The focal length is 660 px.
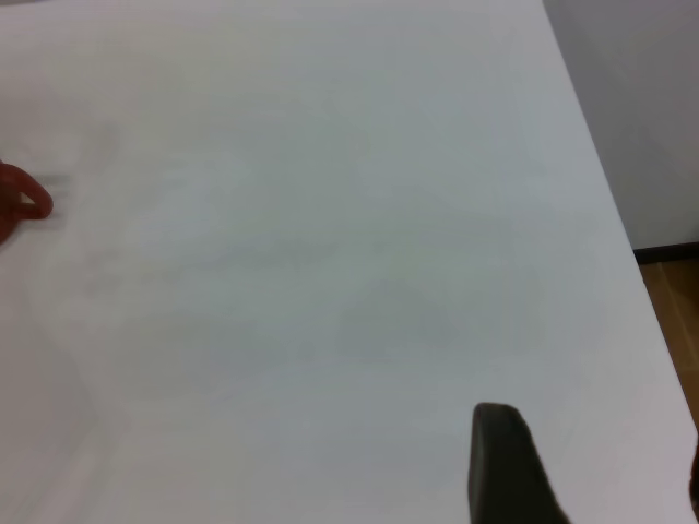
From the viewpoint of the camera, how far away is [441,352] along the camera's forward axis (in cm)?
50.1

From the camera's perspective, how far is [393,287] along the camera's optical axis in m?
0.53

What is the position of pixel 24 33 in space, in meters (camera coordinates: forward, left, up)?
(0.670, 0.319, 0.235)

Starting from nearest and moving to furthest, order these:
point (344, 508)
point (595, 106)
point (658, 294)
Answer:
point (344, 508), point (595, 106), point (658, 294)

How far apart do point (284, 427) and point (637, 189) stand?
39.83 inches

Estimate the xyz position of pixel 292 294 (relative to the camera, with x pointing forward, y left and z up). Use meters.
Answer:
(0.526, 0.041, -0.021)

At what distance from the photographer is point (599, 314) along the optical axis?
1.695ft

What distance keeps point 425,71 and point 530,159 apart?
138 millimetres

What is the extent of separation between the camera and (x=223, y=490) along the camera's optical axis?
1.484 ft

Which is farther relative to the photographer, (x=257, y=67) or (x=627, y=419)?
(x=257, y=67)

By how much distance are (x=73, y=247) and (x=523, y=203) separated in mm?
377

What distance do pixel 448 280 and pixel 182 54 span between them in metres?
0.35

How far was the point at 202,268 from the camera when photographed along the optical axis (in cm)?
53.8

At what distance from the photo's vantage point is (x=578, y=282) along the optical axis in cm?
53.1

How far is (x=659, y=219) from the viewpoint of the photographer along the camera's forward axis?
1.36 m

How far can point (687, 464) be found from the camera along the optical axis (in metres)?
0.46

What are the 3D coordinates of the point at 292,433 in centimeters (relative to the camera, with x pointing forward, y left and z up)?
(47.1, 3.6, -11.8)

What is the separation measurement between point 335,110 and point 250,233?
15.3cm

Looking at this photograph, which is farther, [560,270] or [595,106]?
[595,106]

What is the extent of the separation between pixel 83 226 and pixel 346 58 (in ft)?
0.97

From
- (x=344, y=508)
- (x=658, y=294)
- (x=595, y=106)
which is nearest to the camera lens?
(x=344, y=508)

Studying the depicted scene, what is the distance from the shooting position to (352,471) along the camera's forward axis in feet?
1.50

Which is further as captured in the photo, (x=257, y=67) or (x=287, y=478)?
(x=257, y=67)
